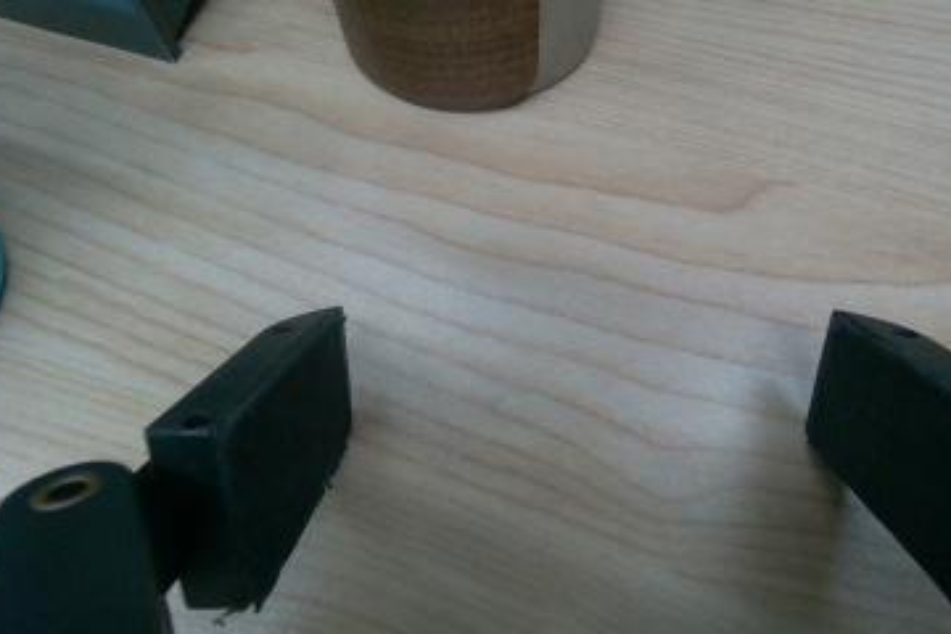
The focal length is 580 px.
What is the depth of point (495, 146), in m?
0.131
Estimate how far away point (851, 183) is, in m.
0.126
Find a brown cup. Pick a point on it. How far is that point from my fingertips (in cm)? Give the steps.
Where the fingertips would meet: pixel (567, 360), depth ≈ 11.2 cm
Brown cup: pixel (468, 43), depth ≈ 11.8 cm
Ahead = object depth − fingertip depth = 11.8 − 11.2 = 0.6 cm
Right of the fingertips ≈ -2.0 cm
Down from the fingertips ≈ -6.5 cm
Distance = √(ahead² + right² + down²) = √(0.6² + (-2.0)² + (-6.5)²) = 6.8 cm
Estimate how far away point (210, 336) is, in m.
0.110
